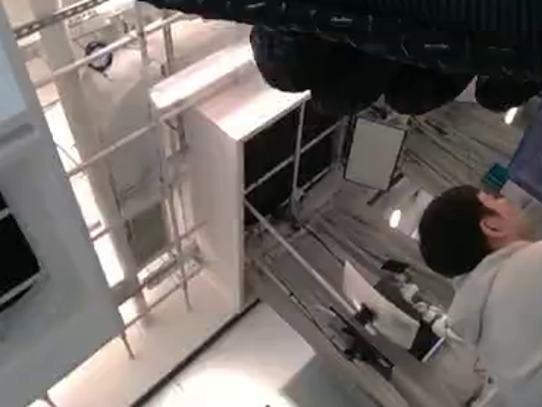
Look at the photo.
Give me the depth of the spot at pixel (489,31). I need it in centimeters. ~6 centimeters
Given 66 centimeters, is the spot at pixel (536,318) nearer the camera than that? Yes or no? no
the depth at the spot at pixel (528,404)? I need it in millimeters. ~990 millimeters
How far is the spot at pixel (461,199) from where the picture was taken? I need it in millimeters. ~1139 millimeters
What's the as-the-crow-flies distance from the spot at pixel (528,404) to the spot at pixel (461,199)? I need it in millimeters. ~392 millimeters
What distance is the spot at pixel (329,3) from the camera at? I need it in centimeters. ~7 centimeters
